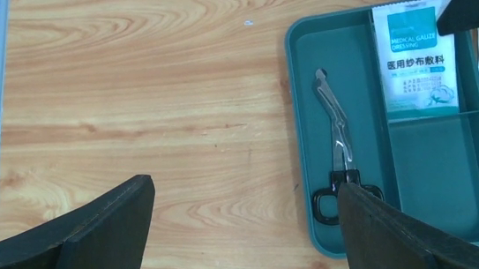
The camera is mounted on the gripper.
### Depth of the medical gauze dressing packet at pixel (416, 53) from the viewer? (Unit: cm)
32.0

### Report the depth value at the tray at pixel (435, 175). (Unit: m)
0.333

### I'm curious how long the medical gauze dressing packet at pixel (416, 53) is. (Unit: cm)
10.0

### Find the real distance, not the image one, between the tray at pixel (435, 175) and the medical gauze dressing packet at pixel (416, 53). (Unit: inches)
4.2

